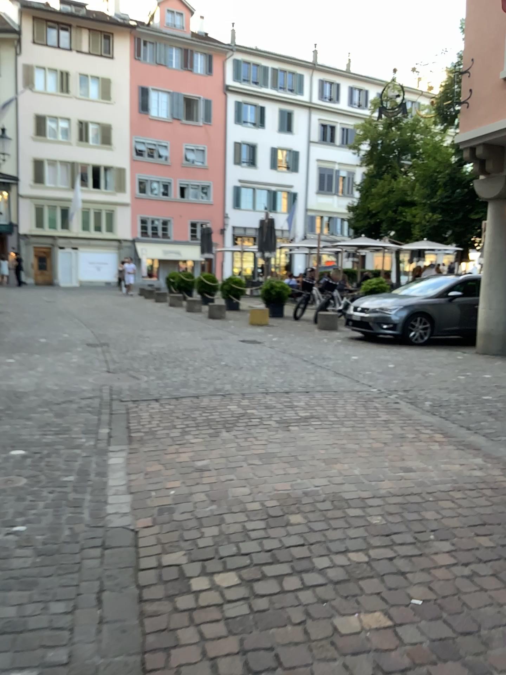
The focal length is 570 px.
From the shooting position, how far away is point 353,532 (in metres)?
2.75

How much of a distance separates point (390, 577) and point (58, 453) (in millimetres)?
2516

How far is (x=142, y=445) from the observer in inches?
163

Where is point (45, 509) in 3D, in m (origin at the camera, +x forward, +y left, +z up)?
(3.05, 1.11, -0.96)

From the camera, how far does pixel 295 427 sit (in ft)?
15.2

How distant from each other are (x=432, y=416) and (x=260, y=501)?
2.40 m

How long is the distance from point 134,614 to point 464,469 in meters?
2.35

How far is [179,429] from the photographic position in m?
4.57

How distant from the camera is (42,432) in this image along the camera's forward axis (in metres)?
4.46

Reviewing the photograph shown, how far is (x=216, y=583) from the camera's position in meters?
2.33

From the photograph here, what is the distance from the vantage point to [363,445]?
4125 millimetres

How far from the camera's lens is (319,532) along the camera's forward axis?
2.75 metres

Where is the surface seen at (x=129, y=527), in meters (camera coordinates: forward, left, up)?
(2.85, 0.62, -0.99)

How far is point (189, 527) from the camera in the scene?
2832 millimetres

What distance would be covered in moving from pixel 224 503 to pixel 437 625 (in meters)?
1.35

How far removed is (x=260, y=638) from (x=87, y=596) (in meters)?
0.75

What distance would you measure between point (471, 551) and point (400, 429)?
2.01 m

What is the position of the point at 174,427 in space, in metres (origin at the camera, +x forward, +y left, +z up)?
(4.64, 0.64, -0.80)
